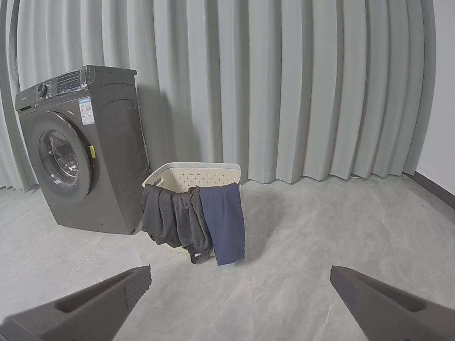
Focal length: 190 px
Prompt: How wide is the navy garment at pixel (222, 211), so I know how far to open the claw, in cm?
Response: 12.8cm.

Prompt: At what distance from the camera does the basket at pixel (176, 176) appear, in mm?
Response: 914mm.

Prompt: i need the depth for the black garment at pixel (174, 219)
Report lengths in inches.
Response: 25.7in.

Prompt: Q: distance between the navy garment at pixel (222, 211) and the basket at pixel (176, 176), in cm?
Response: 40.3cm.

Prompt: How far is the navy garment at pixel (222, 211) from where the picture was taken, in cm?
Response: 61.8cm.

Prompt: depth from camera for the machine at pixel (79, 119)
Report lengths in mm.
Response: 643mm.

